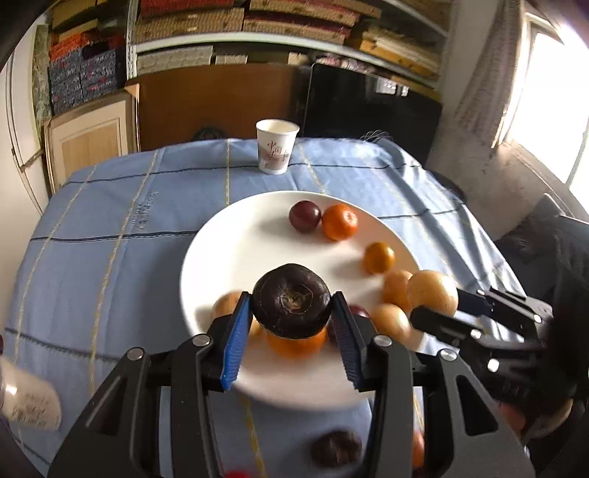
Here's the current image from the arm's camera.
[request] Let me check the distance from the spot at (x=420, y=157) to the spot at (x=448, y=150).
a. 238 mm b. 470 mm
[reply] a
[request] In this picture, how far from the camera is the spot at (x=258, y=272)?
a. 118 mm b. 241 mm
[reply] b
[request] Is the spot at (x=271, y=361) further away from the camera than the spot at (x=448, y=150)?
a. Yes b. No
[reply] b
[request] Checking: how far is the spot at (x=455, y=301) from my camera right now?
a. 197 mm b. 125 mm
[reply] b
[request] From where this photo was taken, how far away is the spot at (x=302, y=109)?
a. 521 mm b. 2157 mm c. 4389 mm d. 1060 mm
[reply] d
[request] Estimate the distance that separates the spot at (x=455, y=301) and the spot at (x=258, y=272).
a. 40 mm b. 191 mm c. 87 mm
[reply] b
[request] How much distance separates the camera from the spot at (x=420, y=157)?
a. 292 mm b. 1344 mm c. 626 mm
[reply] b
